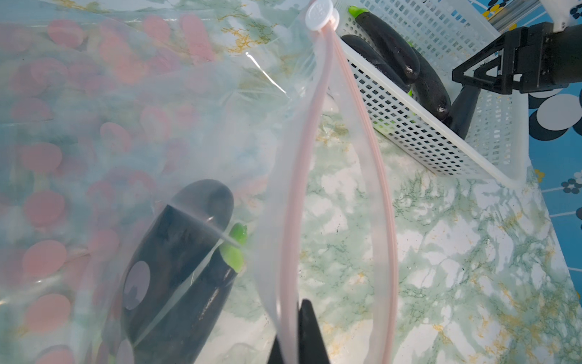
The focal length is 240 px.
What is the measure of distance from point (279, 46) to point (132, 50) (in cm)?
18.8

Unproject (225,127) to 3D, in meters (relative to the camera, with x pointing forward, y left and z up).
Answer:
(0.294, 0.079, 0.063)

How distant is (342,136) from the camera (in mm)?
361

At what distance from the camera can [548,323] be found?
44.2 cm

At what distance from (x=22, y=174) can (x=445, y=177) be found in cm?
55.6

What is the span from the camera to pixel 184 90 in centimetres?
28.5

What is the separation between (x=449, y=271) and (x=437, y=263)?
27mm

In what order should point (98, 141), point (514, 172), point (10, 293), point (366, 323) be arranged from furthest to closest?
point (514, 172)
point (366, 323)
point (98, 141)
point (10, 293)

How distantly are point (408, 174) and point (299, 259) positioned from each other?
0.232 meters

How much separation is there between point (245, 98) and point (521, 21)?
0.788 metres

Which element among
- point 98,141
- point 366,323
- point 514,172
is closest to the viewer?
point 98,141

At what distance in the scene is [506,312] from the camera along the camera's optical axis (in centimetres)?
40.7

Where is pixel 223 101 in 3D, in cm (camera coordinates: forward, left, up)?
(30.1, 8.3, 9.5)

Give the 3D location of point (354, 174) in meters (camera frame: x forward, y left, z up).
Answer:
(0.352, -0.093, 0.011)

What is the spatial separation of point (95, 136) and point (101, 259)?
11.3cm

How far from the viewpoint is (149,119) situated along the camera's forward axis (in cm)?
26.4

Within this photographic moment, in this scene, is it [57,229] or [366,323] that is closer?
[57,229]

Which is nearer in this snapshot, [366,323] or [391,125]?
[366,323]

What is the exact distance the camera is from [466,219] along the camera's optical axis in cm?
42.4

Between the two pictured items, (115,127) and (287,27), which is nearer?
(115,127)

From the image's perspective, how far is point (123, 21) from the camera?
0.909 feet

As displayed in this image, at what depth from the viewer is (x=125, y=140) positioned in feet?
0.823

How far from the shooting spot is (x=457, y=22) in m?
0.403
